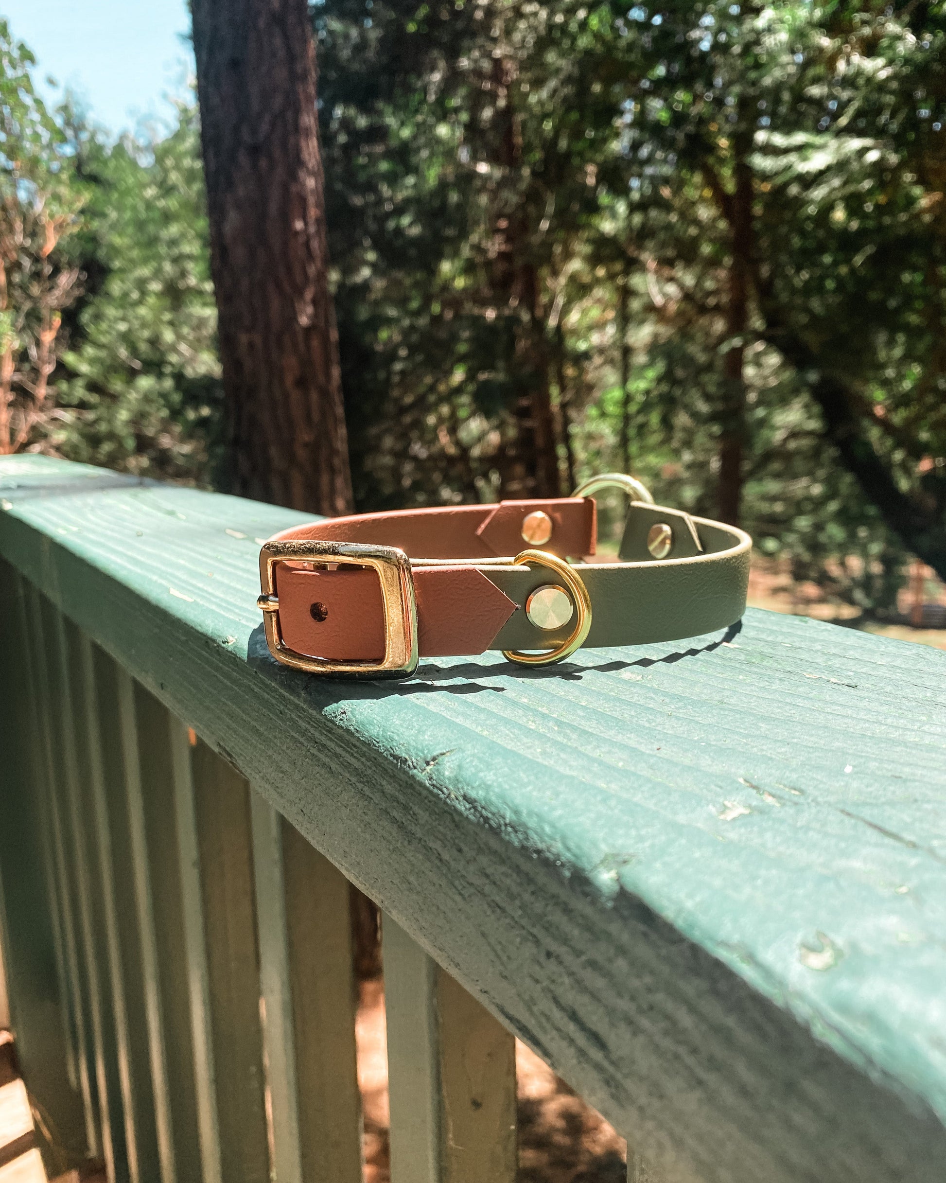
* **the dog collar at [496, 583] size along longest axis (mm):** 120
* **the gold d-ring at [578, 605] breadth (mm):** 23
* **the gold buckle at [389, 593] width (mm):** 32
* **distance from camera to the dog collar at [496, 583] (mm):** 318
* **the gold d-ring at [578, 605] distance to camera (mm):** 319
